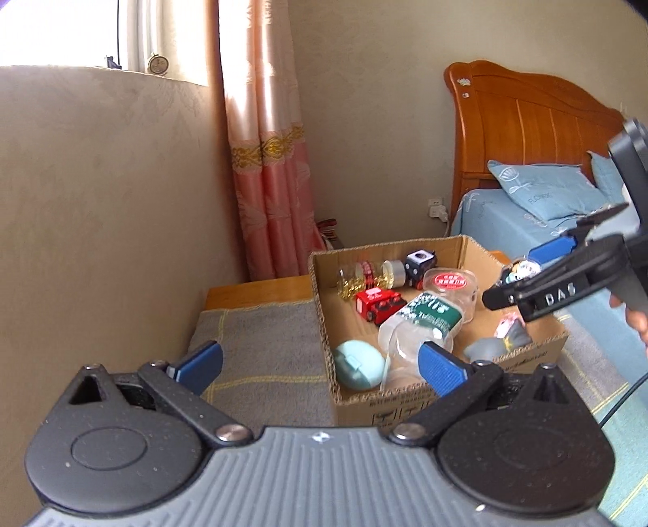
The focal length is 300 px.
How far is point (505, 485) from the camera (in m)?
0.038
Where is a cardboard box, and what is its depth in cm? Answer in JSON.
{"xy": [354, 408], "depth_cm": 20.7}
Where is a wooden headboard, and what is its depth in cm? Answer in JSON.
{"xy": [514, 118], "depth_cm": 107.5}
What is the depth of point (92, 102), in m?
0.182
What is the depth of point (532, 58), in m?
0.999
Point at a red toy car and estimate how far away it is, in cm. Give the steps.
Location: (376, 304)
Endpoints: (360, 315), (392, 290)
Size in the image = sqrt((392 - 360)^2 + (315 - 290)^2) = 41 px
Real size ≈ 4.9 cm
Depth = focal length * real size / size in the image = 300 * 4.9 / 41 = 35.9 cm
